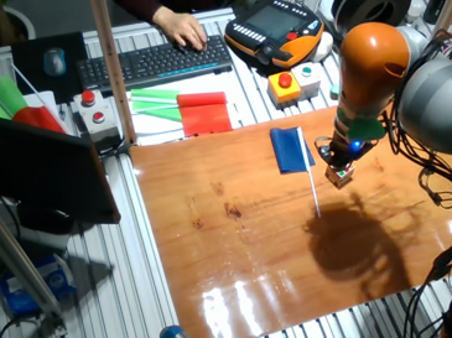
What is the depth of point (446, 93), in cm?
85.8
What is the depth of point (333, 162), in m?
1.322
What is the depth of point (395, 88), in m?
1.036
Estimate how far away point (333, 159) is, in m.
1.327
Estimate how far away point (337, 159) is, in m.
1.332
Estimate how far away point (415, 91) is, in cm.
89.4
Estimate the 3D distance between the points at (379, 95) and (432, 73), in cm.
16.9
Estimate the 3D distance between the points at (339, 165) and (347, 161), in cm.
2.0
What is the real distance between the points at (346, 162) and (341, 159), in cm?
4.5
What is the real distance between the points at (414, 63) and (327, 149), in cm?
31.4
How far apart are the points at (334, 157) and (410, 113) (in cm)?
43.5
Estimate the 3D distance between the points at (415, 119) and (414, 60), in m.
0.187
